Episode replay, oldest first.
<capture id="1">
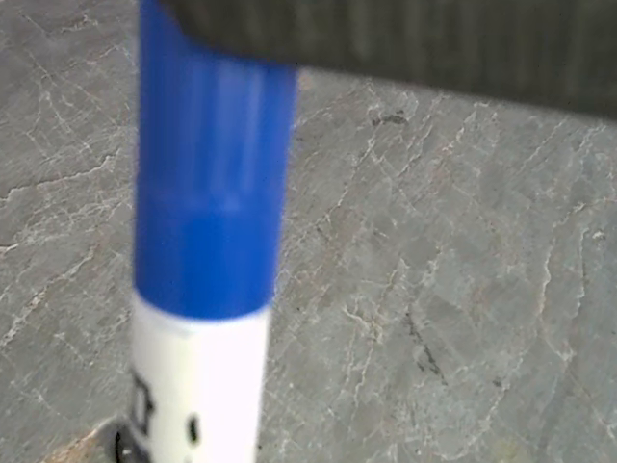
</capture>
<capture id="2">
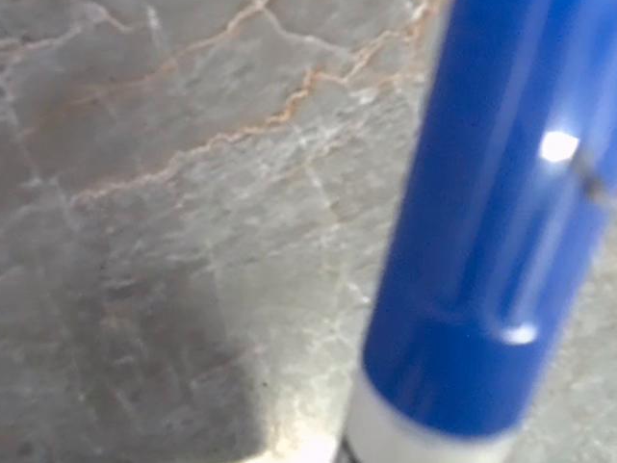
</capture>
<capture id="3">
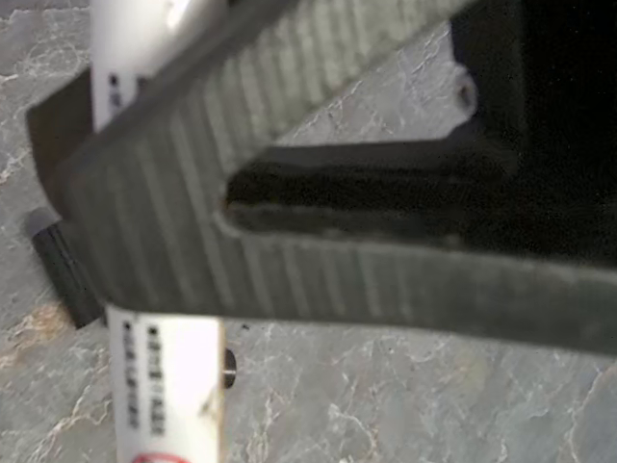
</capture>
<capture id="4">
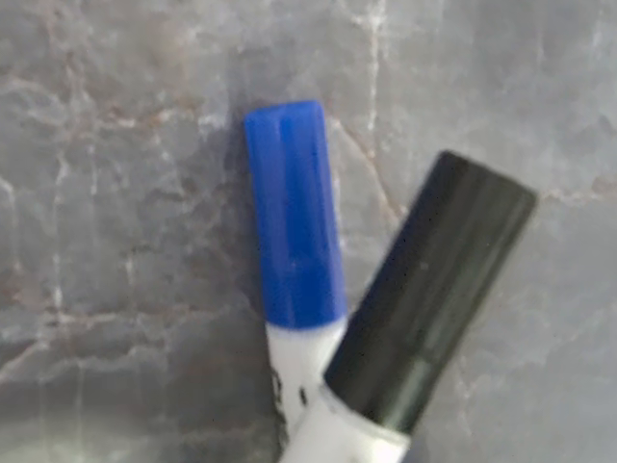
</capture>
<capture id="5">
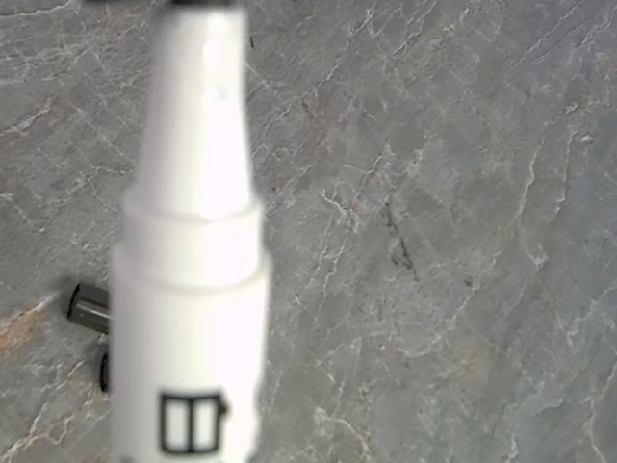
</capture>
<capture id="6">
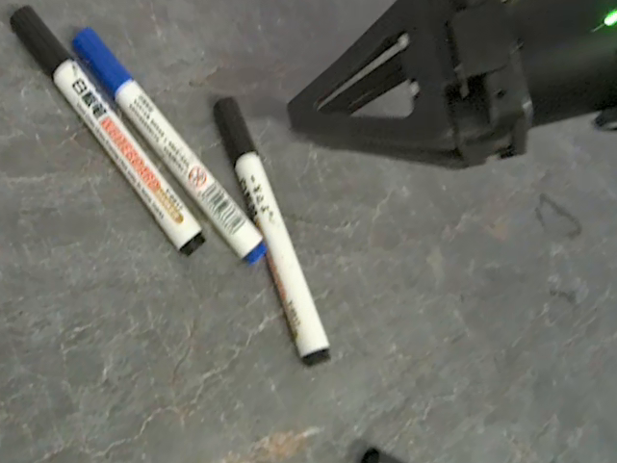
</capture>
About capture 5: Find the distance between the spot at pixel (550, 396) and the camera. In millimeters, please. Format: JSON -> {"value_mm": 337}
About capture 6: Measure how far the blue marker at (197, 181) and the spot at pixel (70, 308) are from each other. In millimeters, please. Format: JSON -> {"value_mm": 89}
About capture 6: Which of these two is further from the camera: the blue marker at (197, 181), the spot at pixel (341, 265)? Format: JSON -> {"value": "spot at pixel (341, 265)"}
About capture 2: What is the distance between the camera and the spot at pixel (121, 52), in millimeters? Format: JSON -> {"value_mm": 87}
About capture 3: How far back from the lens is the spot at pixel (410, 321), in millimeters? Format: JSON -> {"value_mm": 70}
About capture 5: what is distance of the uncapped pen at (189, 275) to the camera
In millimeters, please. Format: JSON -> {"value_mm": 51}
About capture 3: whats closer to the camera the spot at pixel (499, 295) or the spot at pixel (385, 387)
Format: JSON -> {"value": "spot at pixel (499, 295)"}
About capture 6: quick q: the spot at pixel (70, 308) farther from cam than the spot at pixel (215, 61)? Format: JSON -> {"value": false}
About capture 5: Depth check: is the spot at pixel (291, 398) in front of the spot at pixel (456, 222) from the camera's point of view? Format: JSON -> {"value": true}
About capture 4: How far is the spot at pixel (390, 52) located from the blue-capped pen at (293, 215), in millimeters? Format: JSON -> {"value_mm": 41}
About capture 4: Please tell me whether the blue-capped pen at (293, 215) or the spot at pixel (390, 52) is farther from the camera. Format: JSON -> {"value": "spot at pixel (390, 52)"}
